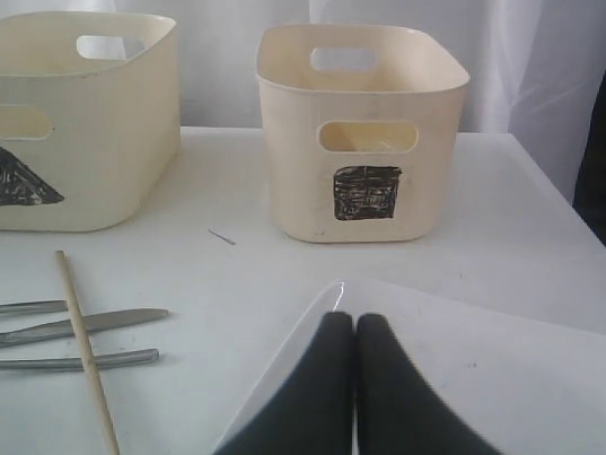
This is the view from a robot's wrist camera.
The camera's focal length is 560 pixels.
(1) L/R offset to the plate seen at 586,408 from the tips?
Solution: Best guess: 139mm right.
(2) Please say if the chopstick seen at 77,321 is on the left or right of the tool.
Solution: Left, that's it.
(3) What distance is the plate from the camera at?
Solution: It's about 324mm away.
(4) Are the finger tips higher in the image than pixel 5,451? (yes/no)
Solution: Yes.
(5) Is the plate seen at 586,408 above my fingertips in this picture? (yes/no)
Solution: No.
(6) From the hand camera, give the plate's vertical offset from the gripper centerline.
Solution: I'd say 152mm down.
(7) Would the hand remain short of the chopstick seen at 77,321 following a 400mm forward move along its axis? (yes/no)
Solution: no
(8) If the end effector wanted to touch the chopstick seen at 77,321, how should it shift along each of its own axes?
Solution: It's 176mm left, 129mm down and 219mm forward.
